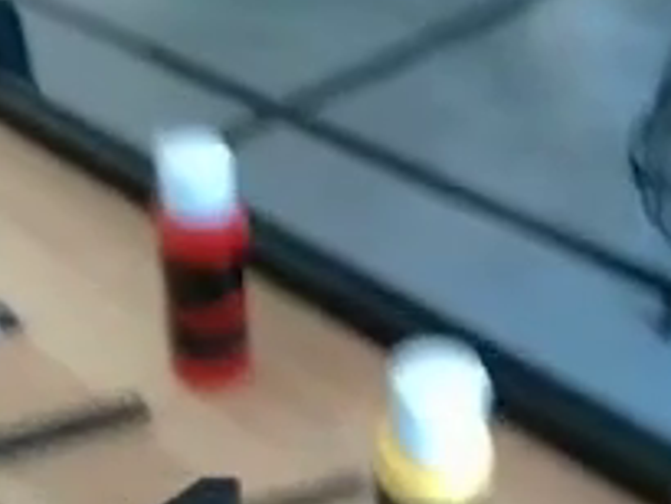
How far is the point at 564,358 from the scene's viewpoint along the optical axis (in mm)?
1741

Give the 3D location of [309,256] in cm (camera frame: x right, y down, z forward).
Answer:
(-1.1, 0.3, 48.2)

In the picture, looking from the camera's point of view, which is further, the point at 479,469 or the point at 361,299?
the point at 361,299

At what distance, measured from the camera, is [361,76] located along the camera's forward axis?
8.460ft

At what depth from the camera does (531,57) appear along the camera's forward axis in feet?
8.800

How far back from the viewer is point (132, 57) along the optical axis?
2.643 meters

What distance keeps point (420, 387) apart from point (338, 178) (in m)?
1.917

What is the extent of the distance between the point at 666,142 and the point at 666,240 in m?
0.208

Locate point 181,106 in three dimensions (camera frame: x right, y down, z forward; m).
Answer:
(-0.343, -0.323, 2.440)

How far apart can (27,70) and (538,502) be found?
46.3cm

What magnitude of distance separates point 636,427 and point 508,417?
0.050 metres

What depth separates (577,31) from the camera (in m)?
2.818

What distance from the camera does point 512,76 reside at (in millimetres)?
2594

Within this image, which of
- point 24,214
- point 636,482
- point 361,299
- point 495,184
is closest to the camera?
point 636,482

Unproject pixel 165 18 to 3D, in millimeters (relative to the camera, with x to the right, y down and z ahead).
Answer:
(-441, -605, 2849)

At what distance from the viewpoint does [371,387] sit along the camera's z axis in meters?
0.433

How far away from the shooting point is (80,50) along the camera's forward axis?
8.766 ft

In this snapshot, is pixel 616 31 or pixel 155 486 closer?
pixel 155 486

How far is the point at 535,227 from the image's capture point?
6.741 feet

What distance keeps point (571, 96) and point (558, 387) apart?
7.213ft

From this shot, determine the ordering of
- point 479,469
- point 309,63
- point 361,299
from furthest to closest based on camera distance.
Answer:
point 309,63
point 361,299
point 479,469

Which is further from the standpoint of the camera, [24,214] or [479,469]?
[24,214]

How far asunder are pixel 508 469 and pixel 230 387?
118mm
